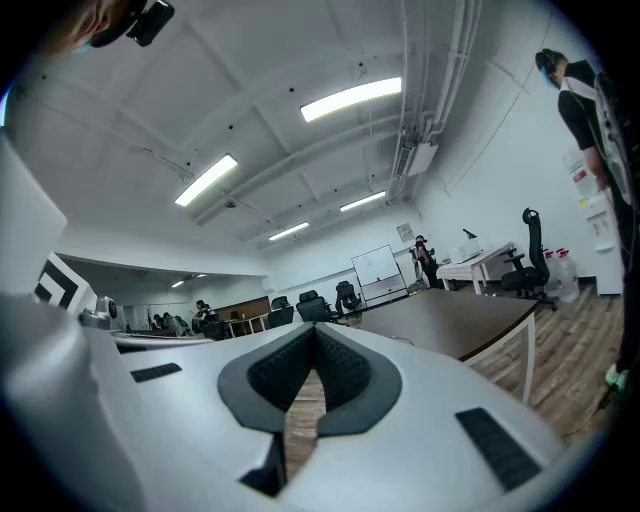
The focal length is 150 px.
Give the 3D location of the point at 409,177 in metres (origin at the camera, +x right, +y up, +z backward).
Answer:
(2.581, 2.039, -3.550)

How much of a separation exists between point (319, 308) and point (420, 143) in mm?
3447

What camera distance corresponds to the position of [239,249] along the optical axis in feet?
14.816

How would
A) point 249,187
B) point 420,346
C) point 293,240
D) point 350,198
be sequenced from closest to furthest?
point 420,346 → point 249,187 → point 350,198 → point 293,240

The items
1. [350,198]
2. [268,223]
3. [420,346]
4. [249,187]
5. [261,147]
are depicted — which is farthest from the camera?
[268,223]

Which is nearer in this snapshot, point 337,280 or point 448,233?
point 448,233

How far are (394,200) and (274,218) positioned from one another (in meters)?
3.804

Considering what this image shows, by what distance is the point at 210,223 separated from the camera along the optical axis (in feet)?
11.612

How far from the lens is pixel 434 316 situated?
718 mm

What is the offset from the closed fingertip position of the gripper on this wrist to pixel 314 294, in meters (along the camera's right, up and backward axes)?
(-0.020, -0.732, -2.579)

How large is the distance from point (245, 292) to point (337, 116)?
19.927ft

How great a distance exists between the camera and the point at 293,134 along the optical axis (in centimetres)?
216.7

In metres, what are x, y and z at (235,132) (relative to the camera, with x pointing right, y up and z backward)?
(-1.241, 1.838, -1.819)

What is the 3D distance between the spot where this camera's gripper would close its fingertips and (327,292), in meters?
4.946

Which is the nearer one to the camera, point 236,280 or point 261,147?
point 261,147

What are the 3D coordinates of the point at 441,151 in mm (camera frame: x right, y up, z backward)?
(2603, 2072, -2258)

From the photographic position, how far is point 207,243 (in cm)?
347.6

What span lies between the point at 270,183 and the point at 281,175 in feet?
1.341

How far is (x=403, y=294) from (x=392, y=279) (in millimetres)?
563

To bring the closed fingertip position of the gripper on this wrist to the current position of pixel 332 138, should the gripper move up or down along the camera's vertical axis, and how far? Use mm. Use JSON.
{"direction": "up", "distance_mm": 1974}

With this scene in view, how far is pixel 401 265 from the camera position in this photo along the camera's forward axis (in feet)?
13.976

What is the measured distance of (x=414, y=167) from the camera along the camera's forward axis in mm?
2653

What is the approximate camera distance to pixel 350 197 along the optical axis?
3.849 m

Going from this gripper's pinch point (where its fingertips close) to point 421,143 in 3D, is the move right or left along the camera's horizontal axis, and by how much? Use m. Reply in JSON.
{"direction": "right", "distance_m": 1.878}

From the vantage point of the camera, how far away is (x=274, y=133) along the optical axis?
1972mm

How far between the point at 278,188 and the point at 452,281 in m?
4.792
